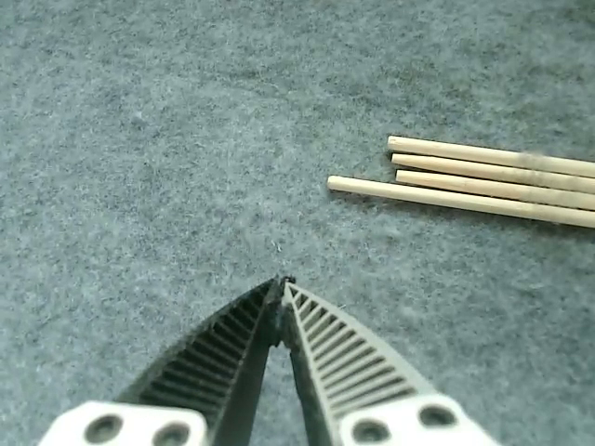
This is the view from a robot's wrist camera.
(1) At what distance from the camera does the point at <106, 355> appear?
[1] 24.2 cm
[2] 16.3 cm
Solution: 2
(2) Where along the depth axis is the point at <450, 25>, counting from the camera?
[1] 84.0 cm
[2] 51.6 cm
[3] 31.8 cm
[4] 19.5 cm
Solution: 4
(3) i need the depth for the point at <325, 117>
[1] 18.8 cm
[2] 11.2 cm
[3] 4.0 cm
[4] 6.7 cm
Solution: 1
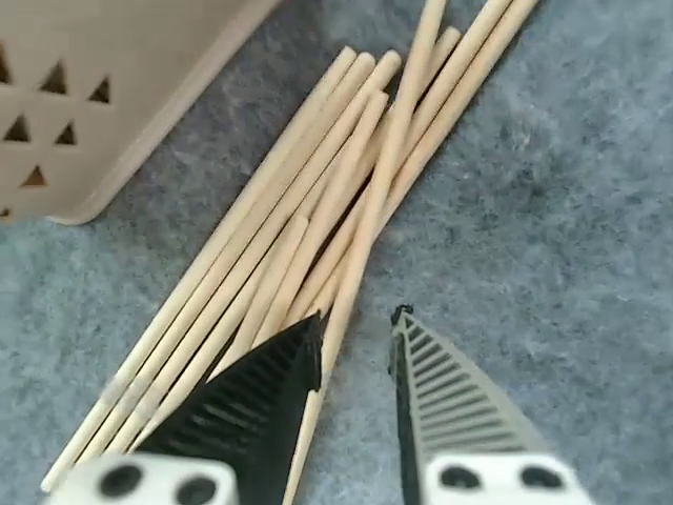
(4) At what distance from the camera does the point at <306, 424> appear?
[1] 30.1 cm
[2] 15.7 cm
Solution: 2
(5) Where along the depth axis is the point at <230, 346>, counting from the camera?
[1] 56.4 cm
[2] 15.8 cm
[3] 29.9 cm
Solution: 2
(6) i need the depth for the point at <495, 270>
[1] 13.9 cm
[2] 6.6 cm
[3] 29.2 cm
Solution: 1
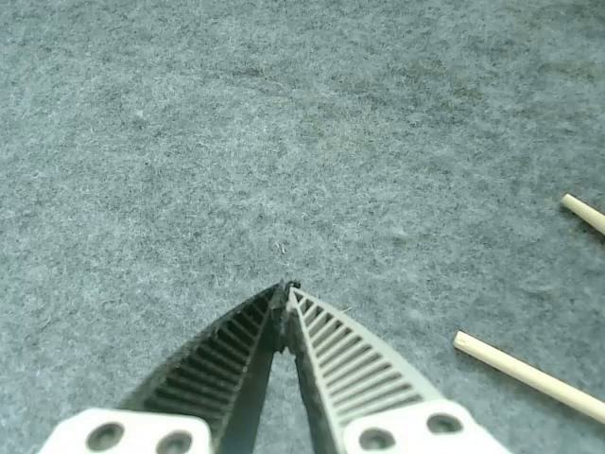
(7) At what distance from the camera does the point at <153, 130> appear?
[1] 149.2 cm
[2] 76.3 cm
[3] 39.0 cm
[4] 19.9 cm
Solution: 4
(8) Where along the depth axis is the point at <2, 331>, counting from the camera?
[1] 17.3 cm
[2] 8.4 cm
Solution: 1
(9) i need the depth for the point at <310, 49>
[1] 20.2 cm
[2] 40.6 cm
[3] 163.6 cm
[4] 81.5 cm
Solution: 1
